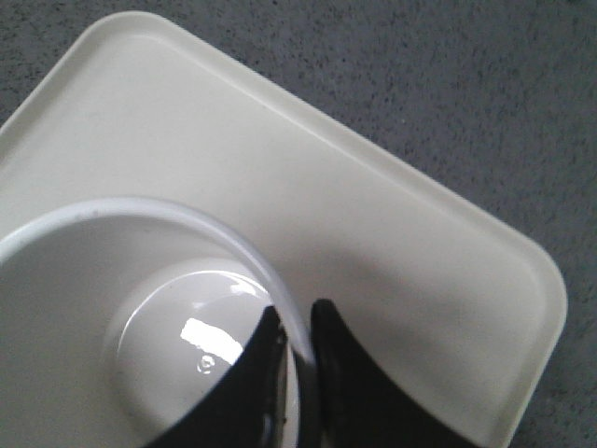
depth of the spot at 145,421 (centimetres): 18.0
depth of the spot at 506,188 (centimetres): 27.4
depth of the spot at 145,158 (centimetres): 25.7
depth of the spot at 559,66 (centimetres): 30.1
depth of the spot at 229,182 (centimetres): 25.8
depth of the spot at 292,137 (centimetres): 26.7
